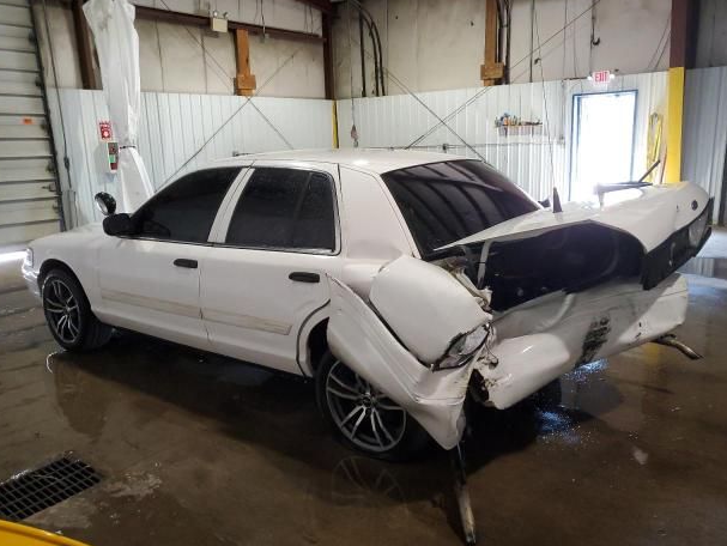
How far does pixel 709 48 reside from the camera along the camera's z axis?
9.25 metres

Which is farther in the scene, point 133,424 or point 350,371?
point 133,424

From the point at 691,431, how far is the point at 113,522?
2968 mm

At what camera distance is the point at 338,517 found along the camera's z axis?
265cm

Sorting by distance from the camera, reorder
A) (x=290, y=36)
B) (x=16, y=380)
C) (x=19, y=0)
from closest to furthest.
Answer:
(x=16, y=380), (x=19, y=0), (x=290, y=36)

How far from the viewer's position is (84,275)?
449cm

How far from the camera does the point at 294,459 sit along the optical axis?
10.3 feet

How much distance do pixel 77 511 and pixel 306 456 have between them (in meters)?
1.10

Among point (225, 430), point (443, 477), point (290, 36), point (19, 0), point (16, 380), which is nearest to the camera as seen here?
point (443, 477)

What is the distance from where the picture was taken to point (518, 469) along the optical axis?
9.69 feet

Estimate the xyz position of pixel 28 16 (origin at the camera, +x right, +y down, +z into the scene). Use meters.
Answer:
(-5.02, -3.85, 9.10)

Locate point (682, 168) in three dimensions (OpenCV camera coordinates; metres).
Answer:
(5.11, -1.68, 9.60)

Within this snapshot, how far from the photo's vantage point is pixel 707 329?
486 centimetres

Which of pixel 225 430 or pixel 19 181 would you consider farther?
pixel 19 181

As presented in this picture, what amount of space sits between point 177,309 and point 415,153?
178cm

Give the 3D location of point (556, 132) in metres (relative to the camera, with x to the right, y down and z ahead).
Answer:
(3.28, -2.39, 10.22)

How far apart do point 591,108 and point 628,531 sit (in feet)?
28.5

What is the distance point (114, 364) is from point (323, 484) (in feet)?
7.99

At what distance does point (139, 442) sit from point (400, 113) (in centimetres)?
994

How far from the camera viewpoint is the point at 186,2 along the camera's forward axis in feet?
35.3

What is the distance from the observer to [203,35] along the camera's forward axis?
37.0 ft

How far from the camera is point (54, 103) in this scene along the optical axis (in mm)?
9403

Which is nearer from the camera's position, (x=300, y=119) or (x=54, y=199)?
(x=54, y=199)
